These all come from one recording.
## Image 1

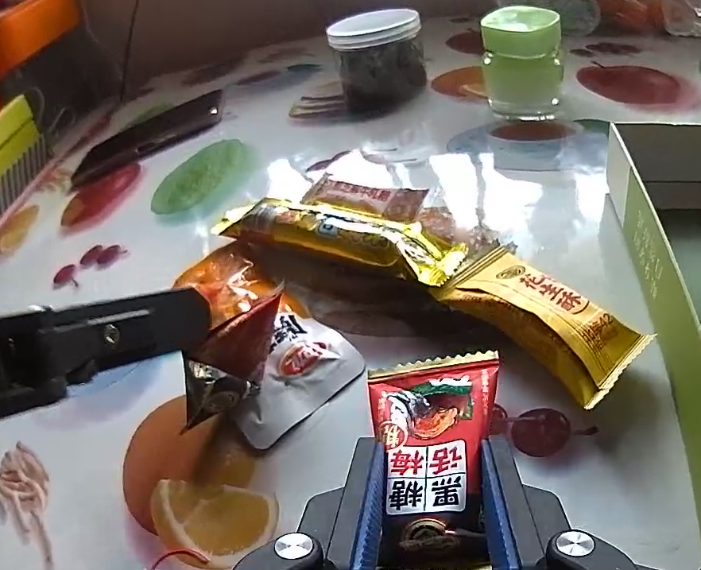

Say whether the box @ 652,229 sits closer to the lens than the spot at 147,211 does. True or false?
true
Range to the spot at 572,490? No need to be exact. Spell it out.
thirteen centimetres
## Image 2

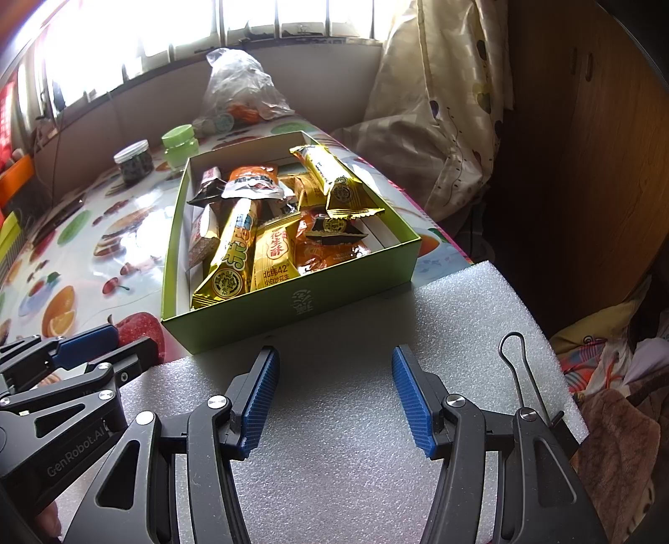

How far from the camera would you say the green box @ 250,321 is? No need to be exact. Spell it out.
thirteen centimetres
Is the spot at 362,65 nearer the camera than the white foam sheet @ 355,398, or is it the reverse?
the white foam sheet @ 355,398
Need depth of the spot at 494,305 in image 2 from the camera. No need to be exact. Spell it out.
fourteen centimetres
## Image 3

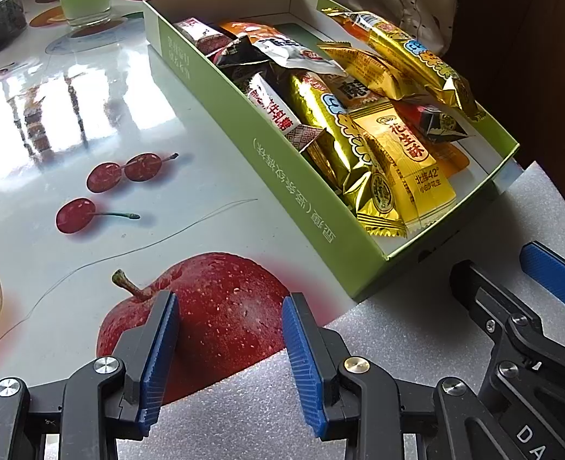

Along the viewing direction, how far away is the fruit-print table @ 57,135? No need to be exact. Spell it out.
sixteen centimetres
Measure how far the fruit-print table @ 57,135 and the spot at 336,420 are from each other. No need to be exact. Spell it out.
twenty centimetres
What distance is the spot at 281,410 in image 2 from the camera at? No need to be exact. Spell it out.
eleven centimetres
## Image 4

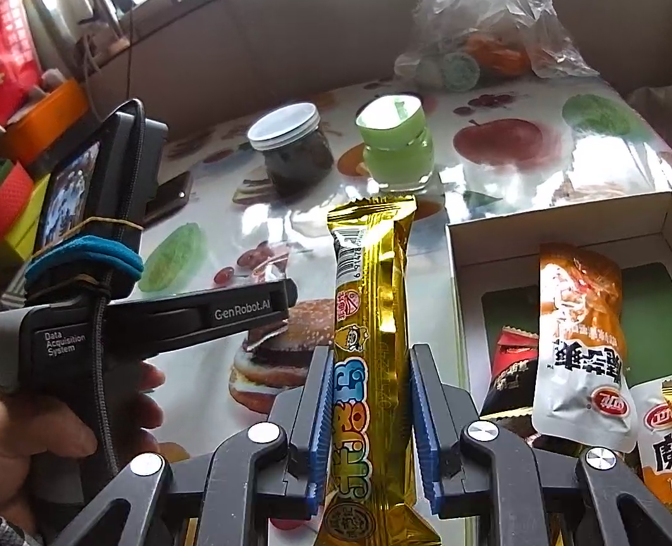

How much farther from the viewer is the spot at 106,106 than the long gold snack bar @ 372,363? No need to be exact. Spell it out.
fifty centimetres
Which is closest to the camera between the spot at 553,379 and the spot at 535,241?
the spot at 553,379
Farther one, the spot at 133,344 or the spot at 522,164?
the spot at 522,164
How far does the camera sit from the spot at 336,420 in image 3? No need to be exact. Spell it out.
seven centimetres
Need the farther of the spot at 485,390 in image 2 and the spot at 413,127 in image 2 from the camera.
the spot at 413,127 in image 2
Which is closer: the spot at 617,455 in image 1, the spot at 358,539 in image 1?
the spot at 358,539 in image 1
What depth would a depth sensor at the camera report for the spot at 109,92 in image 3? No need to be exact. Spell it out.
eighteen centimetres
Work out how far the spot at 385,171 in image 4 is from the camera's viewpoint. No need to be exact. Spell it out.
twenty-nine centimetres
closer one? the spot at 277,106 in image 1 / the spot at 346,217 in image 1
the spot at 346,217 in image 1
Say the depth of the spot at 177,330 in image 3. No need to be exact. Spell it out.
eleven centimetres
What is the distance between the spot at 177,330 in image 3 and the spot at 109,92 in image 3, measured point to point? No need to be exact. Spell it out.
sixteen centimetres
